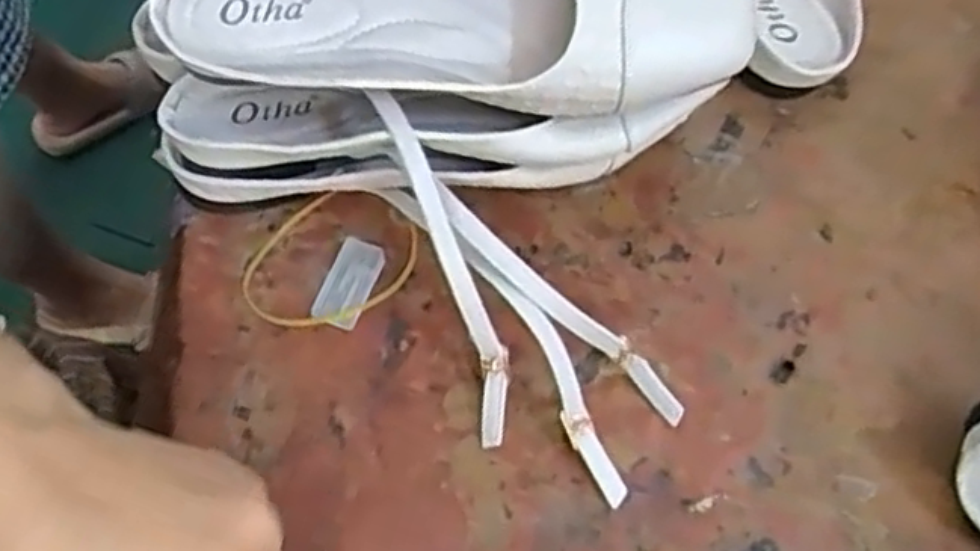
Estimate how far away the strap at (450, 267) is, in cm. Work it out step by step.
Edges: (386, 92), (502, 442)
True size ≈ 13.9 cm
Size in pixels = √((502 - 386)² + (442 - 92)²) = 369 px
Focal length ≈ 930 px
Distance = focal length × true size / size in pixels = 930 × 13.9 / 369 = 35.0 cm
